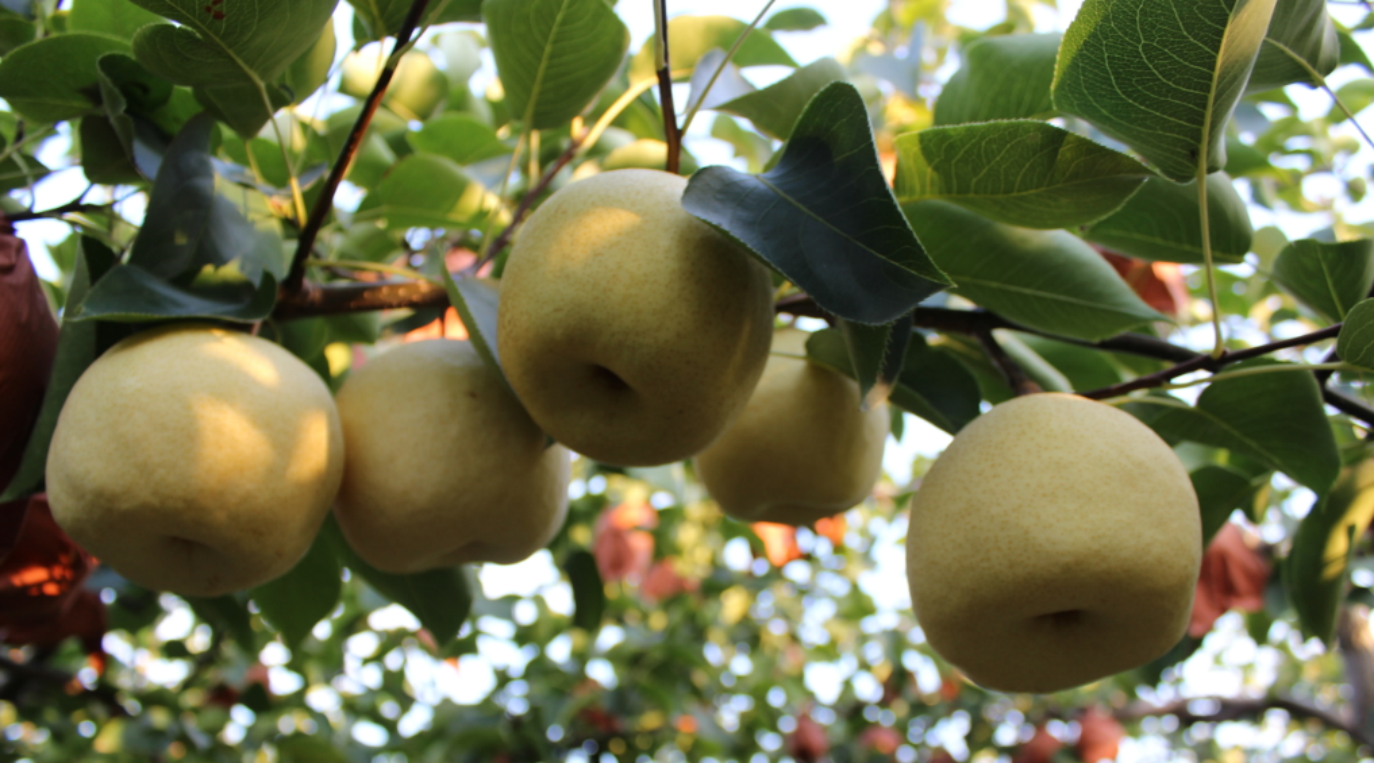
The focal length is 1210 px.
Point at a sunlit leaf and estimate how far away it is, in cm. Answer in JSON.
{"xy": [1018, 173], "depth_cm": 33.9}
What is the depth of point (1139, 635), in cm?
34.5
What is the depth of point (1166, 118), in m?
0.330
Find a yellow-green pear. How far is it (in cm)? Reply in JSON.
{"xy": [195, 459], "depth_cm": 33.1}
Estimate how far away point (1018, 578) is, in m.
0.327
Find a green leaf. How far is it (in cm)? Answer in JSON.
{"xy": [826, 215], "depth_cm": 30.9}
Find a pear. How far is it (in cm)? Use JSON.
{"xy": [1053, 546], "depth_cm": 32.5}
